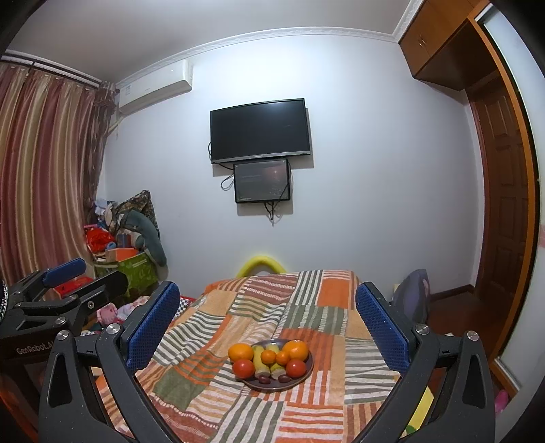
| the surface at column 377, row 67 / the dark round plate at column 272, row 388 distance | 209.0cm. |
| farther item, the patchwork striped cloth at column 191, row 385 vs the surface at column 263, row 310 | The surface at column 263, row 310. |
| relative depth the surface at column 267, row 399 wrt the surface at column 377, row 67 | -87.6cm. |
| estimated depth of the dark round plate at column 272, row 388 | 34.7cm. |
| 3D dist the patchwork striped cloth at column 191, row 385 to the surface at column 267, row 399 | 18.6cm. |
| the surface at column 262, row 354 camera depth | 42.4cm. |
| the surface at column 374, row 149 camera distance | 133.6cm. |
